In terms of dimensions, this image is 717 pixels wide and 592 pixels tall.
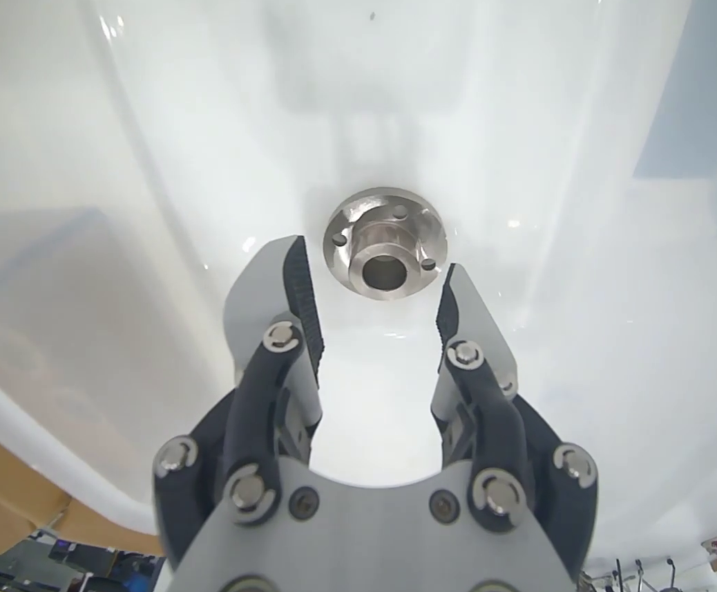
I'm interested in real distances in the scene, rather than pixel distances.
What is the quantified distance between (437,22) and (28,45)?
15.2 centimetres

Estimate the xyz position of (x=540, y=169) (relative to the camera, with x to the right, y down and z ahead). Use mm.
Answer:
(73, -51, 125)

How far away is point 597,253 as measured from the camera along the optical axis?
147mm

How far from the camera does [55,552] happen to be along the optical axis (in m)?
2.59

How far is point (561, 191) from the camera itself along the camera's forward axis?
130 millimetres

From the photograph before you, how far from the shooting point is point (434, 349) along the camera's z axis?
0.640 ft

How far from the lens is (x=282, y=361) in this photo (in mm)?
85

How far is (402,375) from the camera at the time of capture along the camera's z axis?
0.21 metres

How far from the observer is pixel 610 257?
14.8 centimetres

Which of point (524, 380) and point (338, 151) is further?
point (524, 380)

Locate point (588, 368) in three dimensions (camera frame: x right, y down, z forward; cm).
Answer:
(14.3, 4.6, 19.9)

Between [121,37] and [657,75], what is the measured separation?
0.627 feet

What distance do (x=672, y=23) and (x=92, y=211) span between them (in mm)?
247

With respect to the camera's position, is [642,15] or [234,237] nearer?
[642,15]

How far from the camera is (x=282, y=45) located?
106 mm

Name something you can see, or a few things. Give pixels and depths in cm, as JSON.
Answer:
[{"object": "metal flanged hub", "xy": [384, 250], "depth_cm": 12.8}]

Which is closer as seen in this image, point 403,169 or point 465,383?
point 465,383

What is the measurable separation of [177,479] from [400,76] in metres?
0.13
